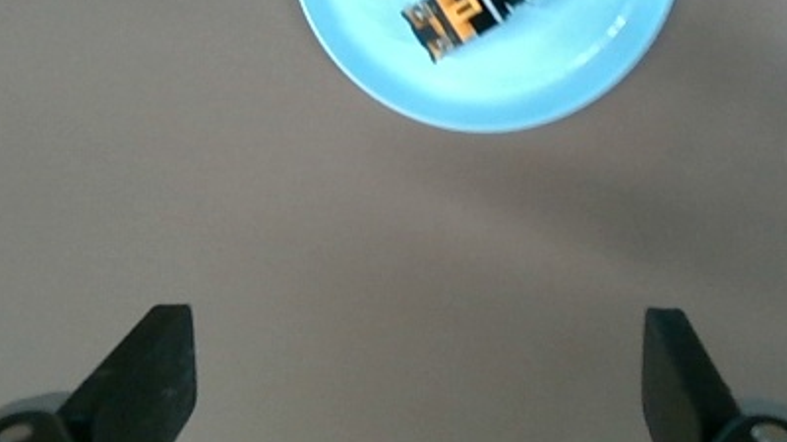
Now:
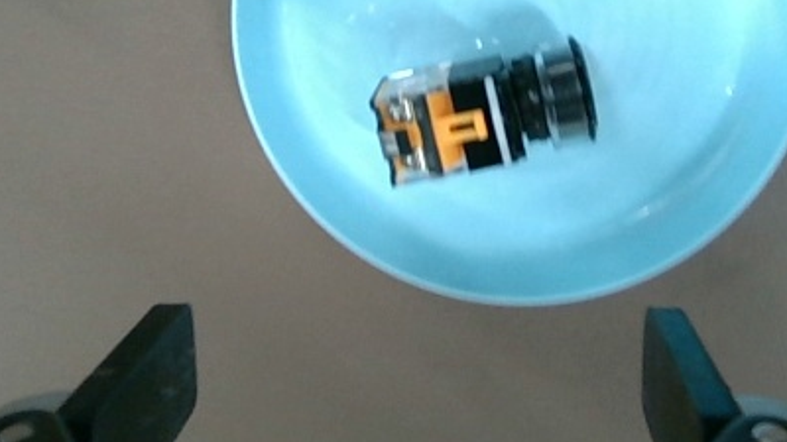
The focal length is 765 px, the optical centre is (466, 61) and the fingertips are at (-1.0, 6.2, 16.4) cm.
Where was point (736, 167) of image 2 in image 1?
out of view
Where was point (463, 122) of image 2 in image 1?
[463, 5]
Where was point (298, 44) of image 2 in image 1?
[345, 1]
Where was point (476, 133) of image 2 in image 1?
[474, 9]
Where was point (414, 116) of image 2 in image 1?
[431, 13]
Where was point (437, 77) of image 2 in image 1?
out of view
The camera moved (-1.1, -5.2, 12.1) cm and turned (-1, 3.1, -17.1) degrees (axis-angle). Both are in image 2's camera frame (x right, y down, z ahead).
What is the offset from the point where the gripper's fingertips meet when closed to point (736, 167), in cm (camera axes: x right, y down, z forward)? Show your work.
Match in image 1: out of view, so can't triangulate
Depth ≈ 25.2 cm
Right of the camera = (x − centre x) × depth ÷ focal length = (736 − 466) × 25.2 ÷ 765 = 8.9 cm
Down from the camera = (y − centre y) × depth ÷ focal length = (167 − 61) × 25.2 ÷ 765 = 3.5 cm
Offset = (right, down, depth) − fingertips = (8.9, 3.5, 25.2) − (-1.0, 6.2, 16.4) = (9.9, -2.7, 8.8) cm
Is that point where the fingertips would close? no
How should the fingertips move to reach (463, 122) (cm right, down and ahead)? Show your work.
Match in image 1: (463, 5)
Lens distortion: small
With the camera's turn undone = (463, 5) rotated by (1, -3.1, 17.1) degrees = (441, -13)
Disparity in y = -13 − 122 = -135 px
Pixels from centre = -13 − 61 = -74 px
Depth = (focal length × move down − pixels from centre × move ahead) ÷ disparity = (765 × (-5.2) − (-74) × 12.1) ÷ (-135) = (-3978 − (-895.4)) ÷ (-135) = -3082.6 ÷ (-135) = 22.8 cm
Right of the camera = (x − centre x) × depth ÷ focal length = (463 − 466) × 22.8 ÷ 765 = -0.1 cm
Down from the camera = (y − centre y) × depth ÷ focal length = (122 − 61) × 22.8 ÷ 765 = 1.8 cm
Offset = (right, down, depth) − fingertips = (-0.1, 1.8, 22.8) − (-1.0, 6.2, 16.4) = (0.9, -4.4, 6.4) cm
Is that point where the fingertips would close? no
